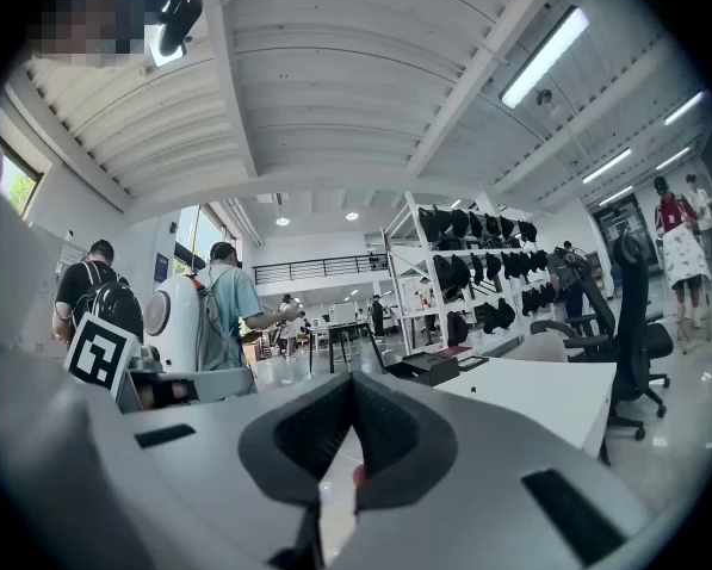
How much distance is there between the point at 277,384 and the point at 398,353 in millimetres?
2149

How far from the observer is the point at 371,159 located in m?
1.96

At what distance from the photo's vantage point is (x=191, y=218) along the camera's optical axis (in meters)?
3.19

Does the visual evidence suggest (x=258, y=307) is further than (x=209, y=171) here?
No

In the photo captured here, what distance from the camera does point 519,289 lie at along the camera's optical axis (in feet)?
4.66

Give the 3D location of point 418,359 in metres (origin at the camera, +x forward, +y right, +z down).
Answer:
(0.774, 0.287, 0.344)

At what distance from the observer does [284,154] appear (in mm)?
1616

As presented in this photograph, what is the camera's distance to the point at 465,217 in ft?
4.32

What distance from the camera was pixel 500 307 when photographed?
1.27 m

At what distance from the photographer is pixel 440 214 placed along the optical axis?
1.29 metres

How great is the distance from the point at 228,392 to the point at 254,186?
7.025 ft

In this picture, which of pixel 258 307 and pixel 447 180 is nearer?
pixel 258 307

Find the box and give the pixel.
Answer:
(431, 366)

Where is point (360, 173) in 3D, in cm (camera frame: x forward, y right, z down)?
(194.4, 6.1, -132.9)

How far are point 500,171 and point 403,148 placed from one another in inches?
73.32

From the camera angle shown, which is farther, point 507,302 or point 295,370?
point 295,370

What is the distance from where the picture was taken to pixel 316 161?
181.8 centimetres

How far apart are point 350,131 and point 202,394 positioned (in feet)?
7.30

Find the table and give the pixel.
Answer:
(532, 389)
